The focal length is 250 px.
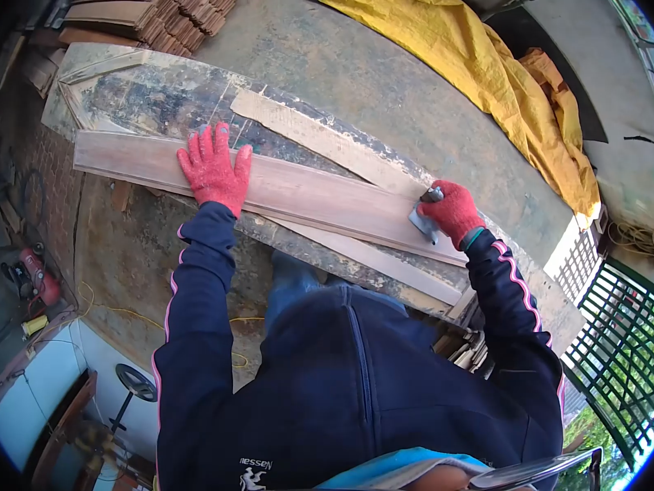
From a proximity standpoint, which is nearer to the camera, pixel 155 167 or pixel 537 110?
pixel 155 167

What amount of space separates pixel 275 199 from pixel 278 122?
5.41 inches

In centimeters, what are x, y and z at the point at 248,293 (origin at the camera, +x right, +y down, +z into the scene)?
(-41.7, 25.9, 128.4)

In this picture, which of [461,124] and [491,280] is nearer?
[491,280]

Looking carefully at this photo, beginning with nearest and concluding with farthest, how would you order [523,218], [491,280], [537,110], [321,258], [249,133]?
1. [491,280]
2. [249,133]
3. [321,258]
4. [537,110]
5. [523,218]

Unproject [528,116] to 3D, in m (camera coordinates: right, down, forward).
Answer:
(1.152, -0.732, 0.947)

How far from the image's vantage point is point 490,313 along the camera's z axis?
0.323 meters

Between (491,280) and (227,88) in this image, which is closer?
(491,280)

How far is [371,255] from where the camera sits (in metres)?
0.493

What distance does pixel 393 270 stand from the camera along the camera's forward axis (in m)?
0.509

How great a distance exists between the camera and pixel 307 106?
0.393 m

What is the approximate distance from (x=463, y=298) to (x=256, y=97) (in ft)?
2.063

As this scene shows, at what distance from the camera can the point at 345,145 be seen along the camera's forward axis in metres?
0.412

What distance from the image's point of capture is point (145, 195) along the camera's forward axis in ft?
3.546

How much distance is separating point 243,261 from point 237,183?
3.049 feet

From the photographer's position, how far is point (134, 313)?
4.233 feet

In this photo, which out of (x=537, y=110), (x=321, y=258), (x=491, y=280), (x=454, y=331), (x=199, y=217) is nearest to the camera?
(x=491, y=280)

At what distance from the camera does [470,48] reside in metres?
0.817

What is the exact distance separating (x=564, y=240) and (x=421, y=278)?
6.699ft

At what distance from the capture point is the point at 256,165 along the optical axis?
0.398 m

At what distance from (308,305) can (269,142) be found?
11.23 inches

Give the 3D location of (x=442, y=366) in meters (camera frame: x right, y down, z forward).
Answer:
(0.120, 0.128, 0.223)

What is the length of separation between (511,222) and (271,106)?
1589mm
